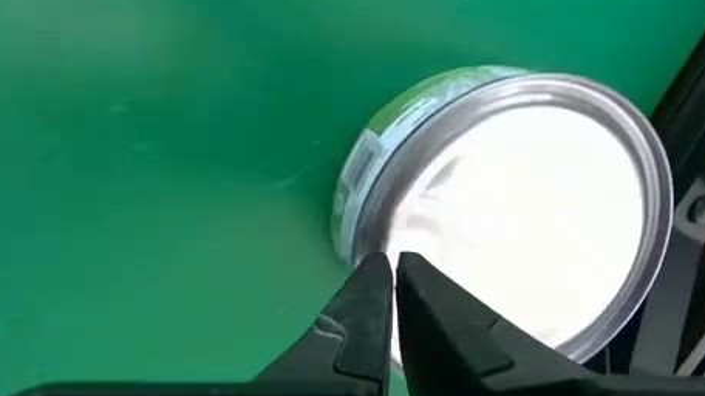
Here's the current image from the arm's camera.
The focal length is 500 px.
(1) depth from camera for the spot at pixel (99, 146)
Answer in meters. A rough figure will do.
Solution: 0.13 m
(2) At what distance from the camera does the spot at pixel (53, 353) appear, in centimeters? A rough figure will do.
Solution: 15 cm
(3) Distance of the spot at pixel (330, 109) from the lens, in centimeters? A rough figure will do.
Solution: 14 cm
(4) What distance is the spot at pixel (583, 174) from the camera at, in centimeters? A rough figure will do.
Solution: 13 cm
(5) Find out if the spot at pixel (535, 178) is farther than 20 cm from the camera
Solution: No
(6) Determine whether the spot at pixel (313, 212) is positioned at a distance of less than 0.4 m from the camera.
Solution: Yes
